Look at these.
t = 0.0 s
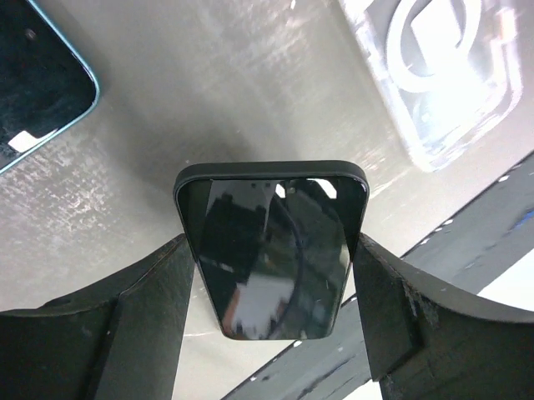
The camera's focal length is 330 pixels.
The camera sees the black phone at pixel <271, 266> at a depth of 14.5 cm.
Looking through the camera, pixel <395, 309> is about 9.3 cm away.
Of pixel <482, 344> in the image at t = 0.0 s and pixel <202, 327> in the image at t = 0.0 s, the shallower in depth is pixel <482, 344> in the image at t = 0.0 s.
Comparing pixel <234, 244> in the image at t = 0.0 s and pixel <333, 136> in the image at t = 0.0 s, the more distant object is pixel <333, 136> in the image at t = 0.0 s.
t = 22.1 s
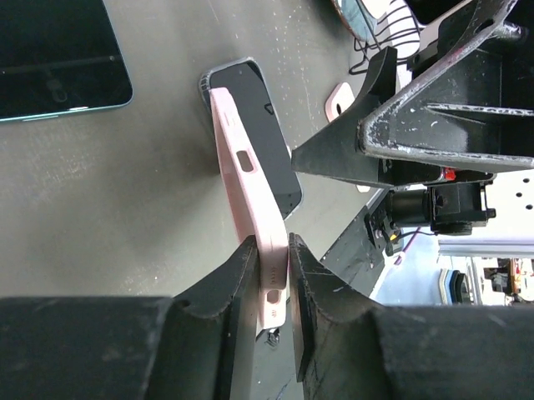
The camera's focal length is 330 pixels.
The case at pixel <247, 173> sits 14.5 cm from the camera.
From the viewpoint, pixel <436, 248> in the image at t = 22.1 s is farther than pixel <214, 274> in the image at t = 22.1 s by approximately 73.2 cm.
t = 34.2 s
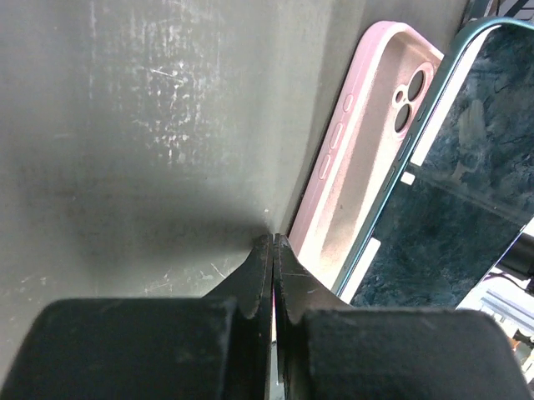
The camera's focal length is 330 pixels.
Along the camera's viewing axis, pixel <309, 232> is 15.4 cm out.
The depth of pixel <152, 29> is 8.1 cm.
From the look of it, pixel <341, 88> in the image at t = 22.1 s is 43.8 cm from the camera.
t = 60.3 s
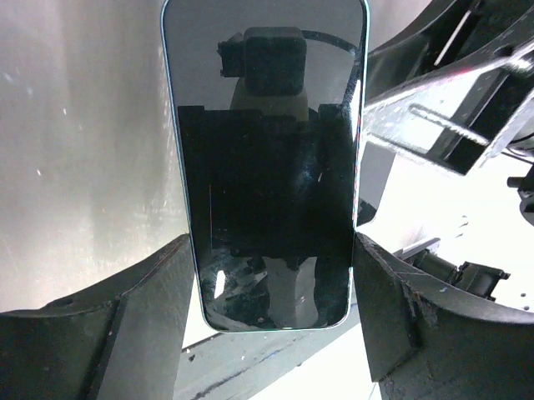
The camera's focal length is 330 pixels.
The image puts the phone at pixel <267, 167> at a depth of 12.4 cm.
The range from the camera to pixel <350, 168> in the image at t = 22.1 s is 20.7 cm.
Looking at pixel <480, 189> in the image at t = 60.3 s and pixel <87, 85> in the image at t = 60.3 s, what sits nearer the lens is pixel <87, 85> in the image at t = 60.3 s.
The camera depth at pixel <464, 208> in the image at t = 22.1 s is 45.1 cm.
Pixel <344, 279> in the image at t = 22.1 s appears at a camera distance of 42.2 cm.
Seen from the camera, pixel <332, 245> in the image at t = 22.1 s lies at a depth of 41.1 cm.
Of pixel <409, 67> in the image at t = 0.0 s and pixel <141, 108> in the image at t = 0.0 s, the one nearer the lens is pixel <141, 108> in the image at t = 0.0 s.
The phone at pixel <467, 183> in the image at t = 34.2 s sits 14.0 cm from the camera.
